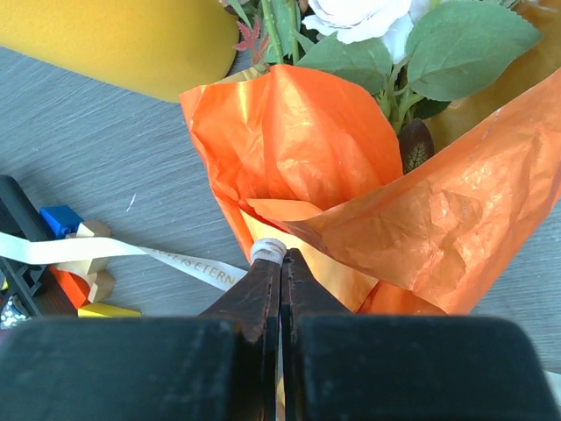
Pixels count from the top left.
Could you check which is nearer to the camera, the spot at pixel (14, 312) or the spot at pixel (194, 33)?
the spot at pixel (194, 33)

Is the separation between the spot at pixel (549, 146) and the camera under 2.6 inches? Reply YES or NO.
NO

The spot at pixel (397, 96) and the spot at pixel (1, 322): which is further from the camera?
the spot at pixel (1, 322)

